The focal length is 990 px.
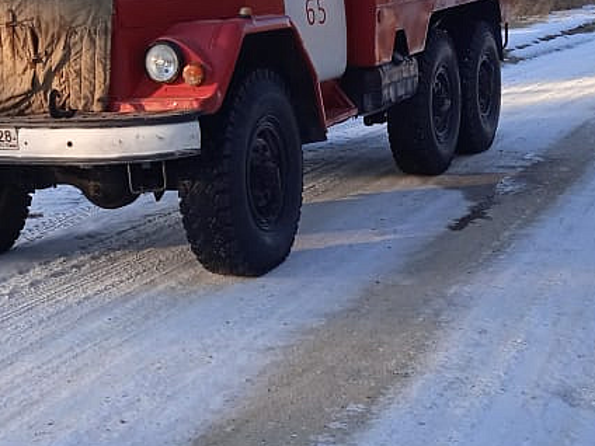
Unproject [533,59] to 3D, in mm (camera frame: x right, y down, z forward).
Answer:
(4273, -2993, 18444)

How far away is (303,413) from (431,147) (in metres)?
4.54

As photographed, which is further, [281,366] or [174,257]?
[174,257]

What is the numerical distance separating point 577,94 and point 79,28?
29.9 ft

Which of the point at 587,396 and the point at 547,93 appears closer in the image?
the point at 587,396

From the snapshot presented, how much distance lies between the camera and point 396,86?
23.8 ft

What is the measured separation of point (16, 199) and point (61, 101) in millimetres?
1440

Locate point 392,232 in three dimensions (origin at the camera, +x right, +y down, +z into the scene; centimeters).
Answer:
(59, 5, 644)

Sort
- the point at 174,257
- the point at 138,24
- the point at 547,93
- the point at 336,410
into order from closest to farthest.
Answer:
1. the point at 336,410
2. the point at 138,24
3. the point at 174,257
4. the point at 547,93

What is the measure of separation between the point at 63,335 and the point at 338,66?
9.77ft

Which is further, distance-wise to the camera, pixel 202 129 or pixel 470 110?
pixel 470 110

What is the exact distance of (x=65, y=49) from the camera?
4.88 metres

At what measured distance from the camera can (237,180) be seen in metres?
5.15

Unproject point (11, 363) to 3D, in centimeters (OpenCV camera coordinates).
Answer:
(-125, 62, 430)

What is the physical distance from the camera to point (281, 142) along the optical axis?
5.61 metres

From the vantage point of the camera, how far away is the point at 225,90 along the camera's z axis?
489 centimetres

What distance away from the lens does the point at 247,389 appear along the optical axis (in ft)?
13.2

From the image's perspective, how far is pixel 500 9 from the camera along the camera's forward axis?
10301 mm

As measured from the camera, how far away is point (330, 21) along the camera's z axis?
658 centimetres

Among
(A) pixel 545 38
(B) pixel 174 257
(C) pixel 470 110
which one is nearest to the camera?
(B) pixel 174 257

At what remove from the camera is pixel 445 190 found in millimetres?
7684

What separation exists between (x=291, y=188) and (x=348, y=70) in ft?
5.22

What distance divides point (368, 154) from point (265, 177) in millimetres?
3953
